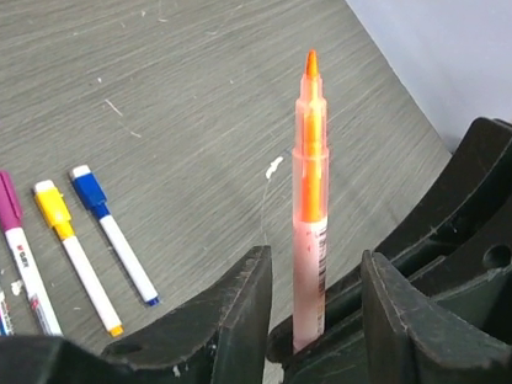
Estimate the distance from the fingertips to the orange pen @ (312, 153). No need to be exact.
39 mm
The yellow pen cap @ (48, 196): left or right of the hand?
left
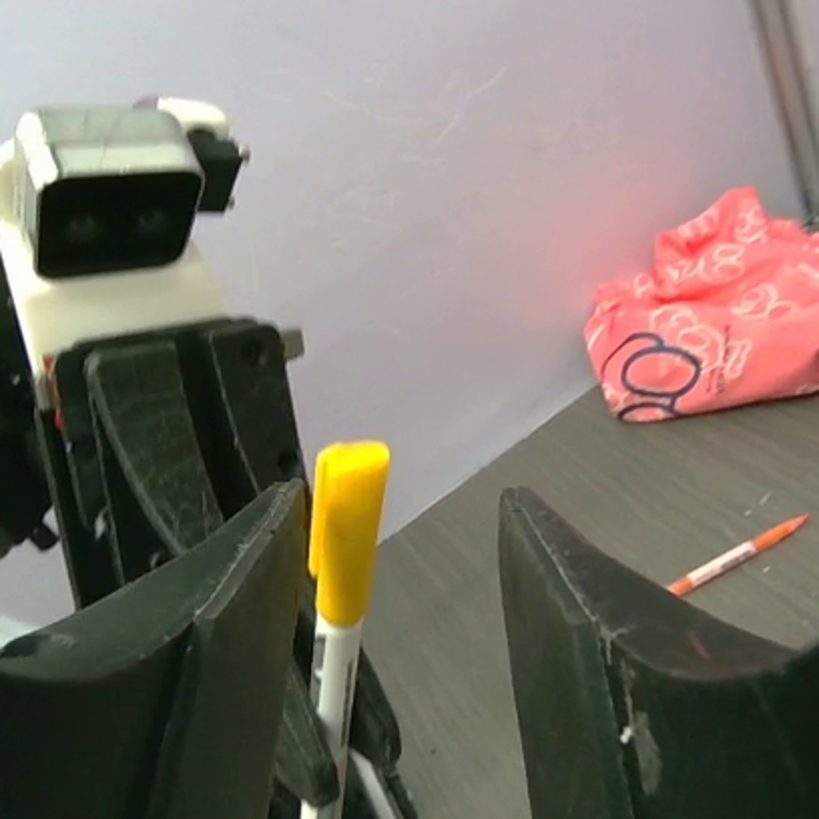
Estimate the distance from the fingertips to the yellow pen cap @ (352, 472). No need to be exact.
11 mm
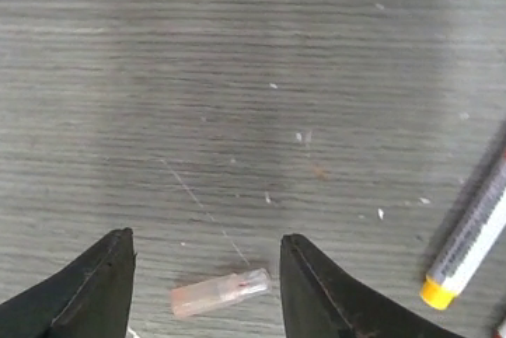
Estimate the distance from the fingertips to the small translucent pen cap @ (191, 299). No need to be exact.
48 mm
